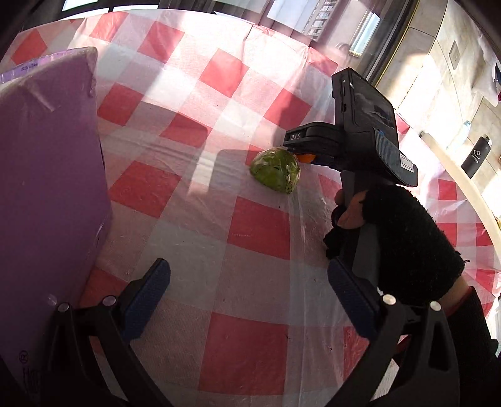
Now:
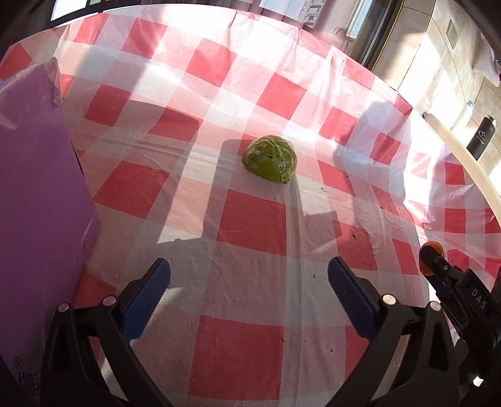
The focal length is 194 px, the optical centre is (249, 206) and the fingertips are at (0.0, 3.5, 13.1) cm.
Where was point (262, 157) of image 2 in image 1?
[269, 168]
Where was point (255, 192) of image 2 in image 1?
[261, 200]
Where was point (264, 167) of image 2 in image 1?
[270, 178]
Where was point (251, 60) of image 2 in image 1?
[262, 74]
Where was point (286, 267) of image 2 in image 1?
[290, 270]
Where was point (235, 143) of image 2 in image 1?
[243, 153]
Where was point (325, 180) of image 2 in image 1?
[325, 193]
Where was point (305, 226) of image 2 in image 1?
[306, 234]
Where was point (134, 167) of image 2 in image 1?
[147, 168]
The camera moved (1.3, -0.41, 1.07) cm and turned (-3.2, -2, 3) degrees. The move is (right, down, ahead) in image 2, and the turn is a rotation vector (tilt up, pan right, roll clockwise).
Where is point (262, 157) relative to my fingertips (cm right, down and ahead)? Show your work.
In image 1: (269, 168)
Lens distortion: small
Corrected for the turn = (269, 168) rotated by (3.2, 2, -3) degrees = (274, 155)
Disparity in x = 274 − 262 = 12 px
Pixels from centre = 274 − 249 = 25 px
Depth = (focal length × move right − pixels from centre × move ahead) ÷ disparity = (194 × 1.3 − 25 × 1.07) ÷ 12 = (252.2 − 26.75) ÷ 12 = 225.45 ÷ 12 = 18.8 cm
Right of the camera ≈ 1.2 cm
Down from the camera ≈ -4.9 cm
Offset = (right, down, depth) − fingertips = (1.2, -4.9, 18.8) − (0.0, 3.5, 13.1) = (1.2, -8.4, 5.7) cm
If I closed now, would that point be between the fingertips? no
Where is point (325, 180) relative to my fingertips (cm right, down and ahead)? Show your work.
In image 1: (325, 193)
Lens distortion: small
Corrected for the turn = (325, 193) rotated by (3.2, 2, -3) degrees = (332, 178)
Disparity in x = 332 − 325 = 7 px, too small to triangulate
Depth ≈ 23.9 cm
Right of the camera ≈ 10.0 cm
Down from the camera ≈ -3.4 cm
Offset = (right, down, depth) − fingertips = (10.0, -3.4, 23.9) − (0.0, 3.5, 13.1) = (10.0, -6.9, 10.8) cm
If I closed now, would that point be between the fingertips? no
